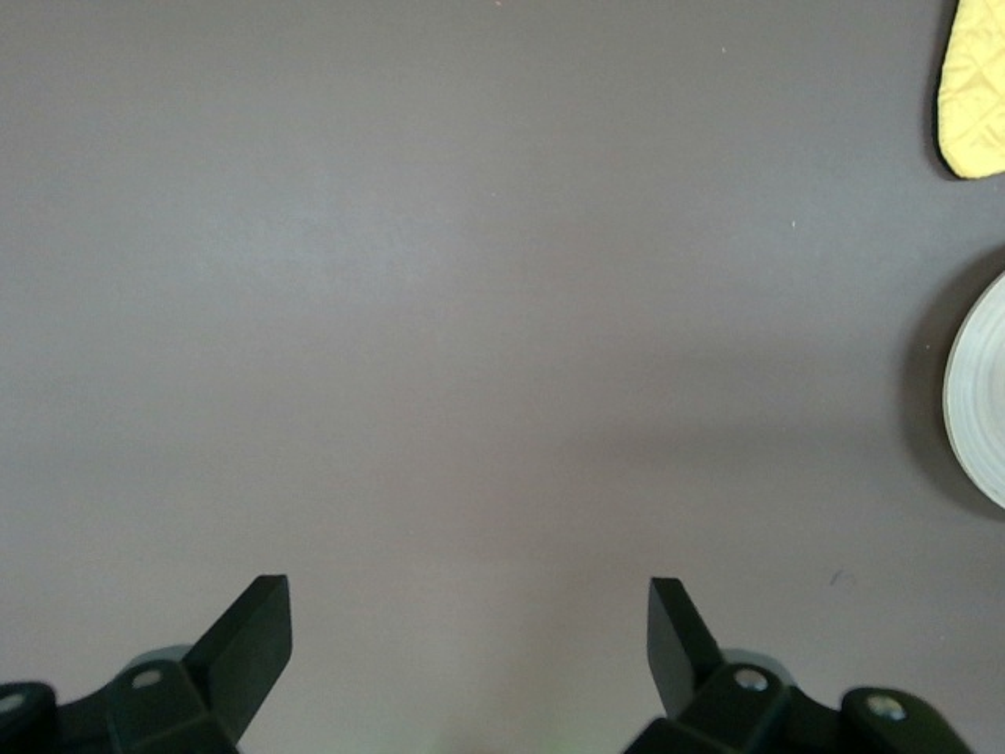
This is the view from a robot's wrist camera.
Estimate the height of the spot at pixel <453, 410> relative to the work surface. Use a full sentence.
Measured up from the work surface, the spot at pixel <453, 410> is at 0 millimeters.

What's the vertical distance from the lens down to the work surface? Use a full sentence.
The lens's height over the work surface is 621 millimeters.

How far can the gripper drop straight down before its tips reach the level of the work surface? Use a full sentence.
The fingertips are 468 millimeters off the work surface.

